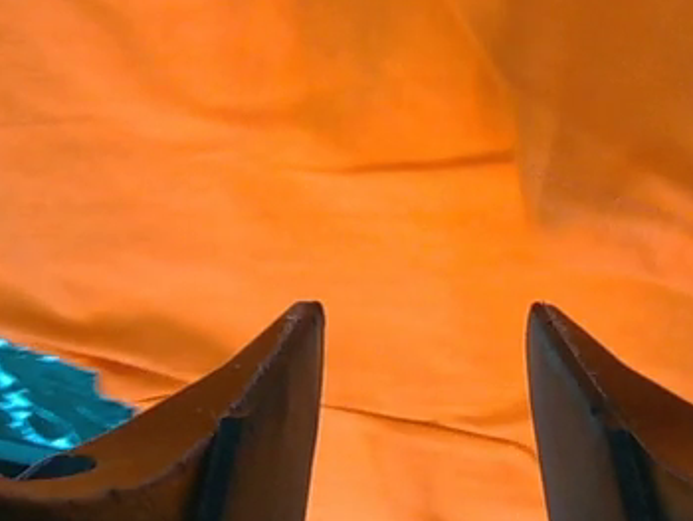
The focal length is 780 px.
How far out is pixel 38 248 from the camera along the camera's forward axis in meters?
0.247

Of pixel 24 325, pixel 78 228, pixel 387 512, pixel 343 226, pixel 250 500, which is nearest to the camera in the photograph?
pixel 250 500

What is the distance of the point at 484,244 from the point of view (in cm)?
20.6

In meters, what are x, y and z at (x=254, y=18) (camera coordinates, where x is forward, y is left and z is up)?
(0.175, 0.021, 0.055)

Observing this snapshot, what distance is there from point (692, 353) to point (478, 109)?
93mm

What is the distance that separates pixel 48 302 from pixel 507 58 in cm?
17.2

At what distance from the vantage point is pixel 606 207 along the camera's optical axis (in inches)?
6.76

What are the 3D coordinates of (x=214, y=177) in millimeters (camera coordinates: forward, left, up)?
(211, 35, 22)

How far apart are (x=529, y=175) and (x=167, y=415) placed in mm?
109

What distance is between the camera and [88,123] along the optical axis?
0.684 ft

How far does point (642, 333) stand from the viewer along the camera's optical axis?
21.1 centimetres

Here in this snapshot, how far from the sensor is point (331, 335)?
0.246 metres

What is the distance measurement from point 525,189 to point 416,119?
3.1cm

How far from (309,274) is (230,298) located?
29 millimetres

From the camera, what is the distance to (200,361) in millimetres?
262

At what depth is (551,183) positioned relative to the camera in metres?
0.174

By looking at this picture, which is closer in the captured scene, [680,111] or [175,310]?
[680,111]

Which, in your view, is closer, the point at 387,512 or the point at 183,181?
the point at 183,181

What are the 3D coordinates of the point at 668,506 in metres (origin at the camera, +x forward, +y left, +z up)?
(0.062, -0.026, -0.020)

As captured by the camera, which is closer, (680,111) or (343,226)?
(680,111)

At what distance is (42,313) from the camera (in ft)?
0.869

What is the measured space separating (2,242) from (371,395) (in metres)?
0.124

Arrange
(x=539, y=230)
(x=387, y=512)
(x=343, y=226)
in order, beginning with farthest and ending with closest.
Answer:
(x=387, y=512), (x=343, y=226), (x=539, y=230)
